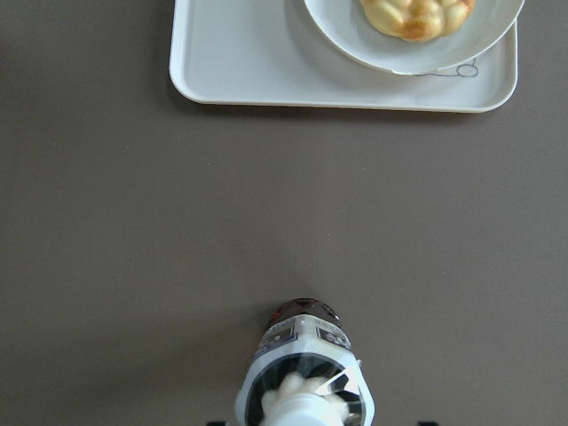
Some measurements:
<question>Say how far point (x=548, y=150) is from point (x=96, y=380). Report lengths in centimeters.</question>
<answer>It comes to 43.9 centimeters.</answer>
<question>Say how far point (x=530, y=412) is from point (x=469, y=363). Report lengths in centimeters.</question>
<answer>It comes to 6.1 centimeters.</answer>
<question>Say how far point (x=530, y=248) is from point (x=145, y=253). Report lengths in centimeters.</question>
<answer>It comes to 33.2 centimeters.</answer>
